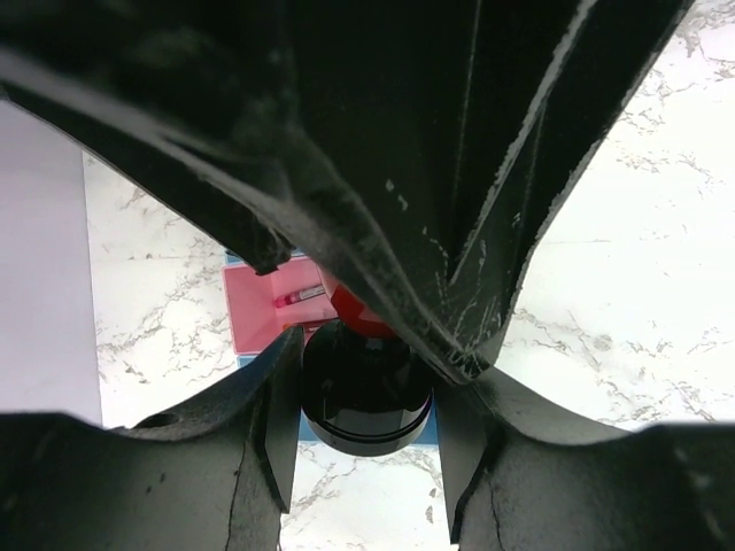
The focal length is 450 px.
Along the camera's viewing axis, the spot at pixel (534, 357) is 36 centimeters out.
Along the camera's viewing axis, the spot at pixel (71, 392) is 50 centimeters out.
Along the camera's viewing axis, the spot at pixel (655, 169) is 33 centimeters out.
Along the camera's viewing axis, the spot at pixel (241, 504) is 7 centimeters out.
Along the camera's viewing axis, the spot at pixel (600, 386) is 35 centimeters out.
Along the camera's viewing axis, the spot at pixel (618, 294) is 34 centimeters out.
